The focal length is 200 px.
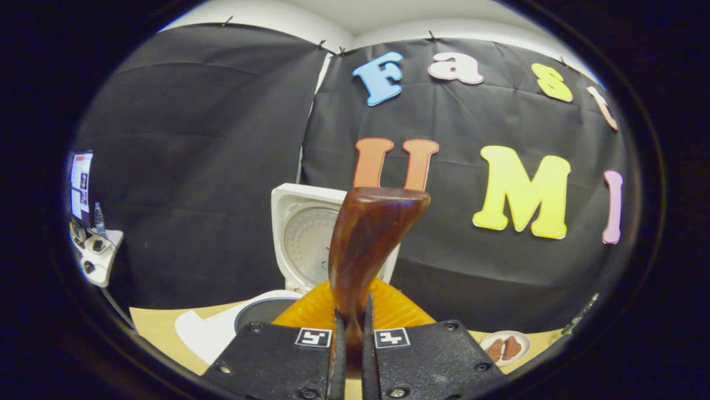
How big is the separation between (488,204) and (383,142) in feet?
1.52

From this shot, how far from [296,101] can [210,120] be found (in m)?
0.47

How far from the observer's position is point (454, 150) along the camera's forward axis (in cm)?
58.7

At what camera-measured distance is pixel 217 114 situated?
2.218 ft

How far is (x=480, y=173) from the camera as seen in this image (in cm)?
52.8

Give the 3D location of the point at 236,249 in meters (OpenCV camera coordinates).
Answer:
(-0.638, 0.306, 0.875)

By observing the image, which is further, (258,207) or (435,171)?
(258,207)

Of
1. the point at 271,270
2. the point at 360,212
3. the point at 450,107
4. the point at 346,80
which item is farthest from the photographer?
the point at 271,270

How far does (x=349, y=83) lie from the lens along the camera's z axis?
792 millimetres

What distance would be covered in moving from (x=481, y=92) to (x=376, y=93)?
1.495 ft

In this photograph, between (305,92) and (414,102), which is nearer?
(414,102)

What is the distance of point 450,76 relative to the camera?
0.57 m

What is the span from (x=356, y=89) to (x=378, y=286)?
0.93 m

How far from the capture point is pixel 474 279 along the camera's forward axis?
0.50 metres

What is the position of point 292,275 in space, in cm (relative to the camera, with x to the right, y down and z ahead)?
(-12.4, 17.2, 34.7)

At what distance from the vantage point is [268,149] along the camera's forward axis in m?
0.93

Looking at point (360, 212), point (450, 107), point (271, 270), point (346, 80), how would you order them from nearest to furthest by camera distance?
point (360, 212) → point (450, 107) → point (346, 80) → point (271, 270)

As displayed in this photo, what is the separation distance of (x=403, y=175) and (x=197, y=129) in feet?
3.15

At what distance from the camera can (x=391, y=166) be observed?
70.4 centimetres

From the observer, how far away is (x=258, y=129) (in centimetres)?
87.4

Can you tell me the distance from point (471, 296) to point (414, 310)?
0.62 metres

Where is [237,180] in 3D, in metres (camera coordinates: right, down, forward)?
(-0.592, -0.111, 0.845)

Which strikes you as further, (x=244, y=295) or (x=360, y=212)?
(x=244, y=295)
